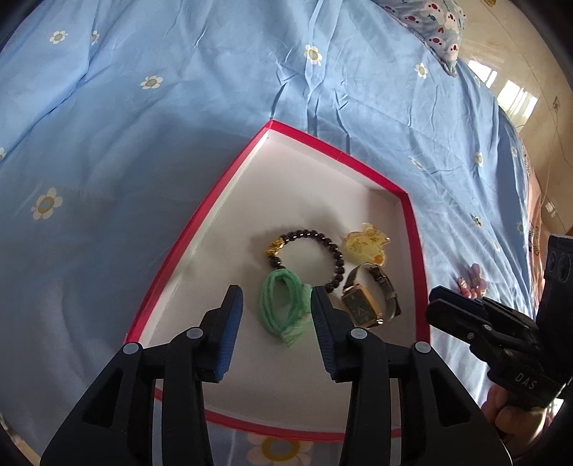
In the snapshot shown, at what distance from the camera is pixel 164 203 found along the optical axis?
18.5cm

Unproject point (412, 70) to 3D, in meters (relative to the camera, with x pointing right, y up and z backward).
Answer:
(0.352, 0.426, -0.366)

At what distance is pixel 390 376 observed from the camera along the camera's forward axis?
6.3 centimetres

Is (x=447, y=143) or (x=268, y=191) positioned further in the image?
(x=447, y=143)

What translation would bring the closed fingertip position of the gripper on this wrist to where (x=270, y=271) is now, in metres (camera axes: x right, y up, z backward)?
(-0.004, 0.008, -0.034)

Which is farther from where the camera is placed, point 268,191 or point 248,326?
point 268,191

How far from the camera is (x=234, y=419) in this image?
0.288 feet

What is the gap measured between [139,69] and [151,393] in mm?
542

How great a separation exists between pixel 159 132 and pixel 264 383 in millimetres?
302

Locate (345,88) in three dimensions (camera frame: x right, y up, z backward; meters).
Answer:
(0.150, 0.318, -0.385)

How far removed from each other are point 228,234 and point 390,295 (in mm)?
155

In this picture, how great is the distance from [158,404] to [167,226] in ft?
0.462

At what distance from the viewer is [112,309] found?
0.123m

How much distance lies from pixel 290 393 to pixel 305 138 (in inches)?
10.39

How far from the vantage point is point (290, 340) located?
13.2 centimetres

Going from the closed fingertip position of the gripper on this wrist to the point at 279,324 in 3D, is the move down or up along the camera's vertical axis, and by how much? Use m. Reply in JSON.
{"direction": "down", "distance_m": 0.023}

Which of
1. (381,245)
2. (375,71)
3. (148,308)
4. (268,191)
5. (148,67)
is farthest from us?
(375,71)

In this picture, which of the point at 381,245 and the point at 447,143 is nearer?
the point at 381,245

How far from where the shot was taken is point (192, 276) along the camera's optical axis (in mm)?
143

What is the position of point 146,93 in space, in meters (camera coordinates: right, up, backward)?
(-0.238, 0.262, -0.290)

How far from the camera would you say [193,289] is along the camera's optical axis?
0.455 ft

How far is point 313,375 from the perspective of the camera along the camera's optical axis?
12.8cm

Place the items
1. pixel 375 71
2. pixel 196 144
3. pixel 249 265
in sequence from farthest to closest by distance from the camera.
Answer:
pixel 375 71, pixel 196 144, pixel 249 265

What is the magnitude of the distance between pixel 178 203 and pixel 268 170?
100 millimetres

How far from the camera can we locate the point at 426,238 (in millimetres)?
268

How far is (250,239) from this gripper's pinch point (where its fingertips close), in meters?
0.059

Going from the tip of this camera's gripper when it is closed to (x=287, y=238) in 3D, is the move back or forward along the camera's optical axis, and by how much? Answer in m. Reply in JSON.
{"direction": "forward", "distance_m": 0.052}
